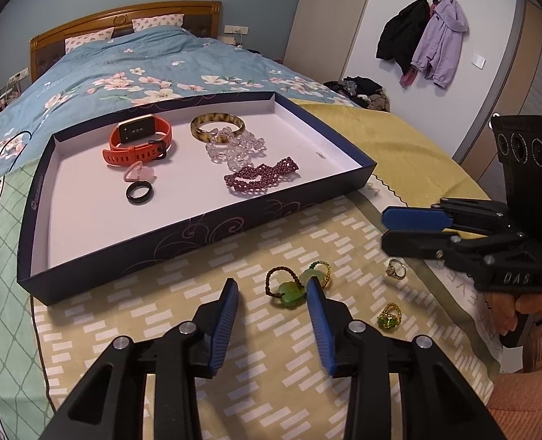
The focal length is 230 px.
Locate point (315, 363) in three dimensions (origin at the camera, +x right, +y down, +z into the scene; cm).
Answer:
(2.5, 7.9, 10.7)

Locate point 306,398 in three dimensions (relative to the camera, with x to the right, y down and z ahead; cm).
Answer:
(1.8, 9.3, 9.2)

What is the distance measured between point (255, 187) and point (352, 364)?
0.152 meters

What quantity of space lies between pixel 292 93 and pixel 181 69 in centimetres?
47.7

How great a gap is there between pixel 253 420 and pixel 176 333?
0.210 ft

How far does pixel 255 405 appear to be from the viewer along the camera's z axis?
8.6 centimetres

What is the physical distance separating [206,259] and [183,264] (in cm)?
1.5

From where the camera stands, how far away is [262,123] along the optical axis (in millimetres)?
275

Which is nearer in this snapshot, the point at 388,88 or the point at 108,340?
the point at 108,340

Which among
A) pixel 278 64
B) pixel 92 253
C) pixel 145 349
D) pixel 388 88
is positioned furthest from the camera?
pixel 388 88

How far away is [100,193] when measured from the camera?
151mm

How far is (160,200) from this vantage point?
6.29 inches

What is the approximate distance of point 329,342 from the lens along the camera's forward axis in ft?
0.226

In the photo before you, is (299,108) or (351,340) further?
(299,108)

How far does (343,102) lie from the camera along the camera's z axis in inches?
28.90

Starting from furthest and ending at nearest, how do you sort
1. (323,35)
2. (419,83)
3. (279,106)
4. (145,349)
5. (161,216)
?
(323,35), (419,83), (279,106), (161,216), (145,349)

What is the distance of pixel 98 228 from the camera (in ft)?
0.429

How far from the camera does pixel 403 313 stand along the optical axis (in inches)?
5.38

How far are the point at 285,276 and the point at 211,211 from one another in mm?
61

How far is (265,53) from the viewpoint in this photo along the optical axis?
2066 millimetres

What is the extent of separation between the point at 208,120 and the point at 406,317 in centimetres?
28.4

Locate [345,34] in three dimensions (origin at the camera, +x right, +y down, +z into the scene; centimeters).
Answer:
(65.0, -163.4, 144.2)
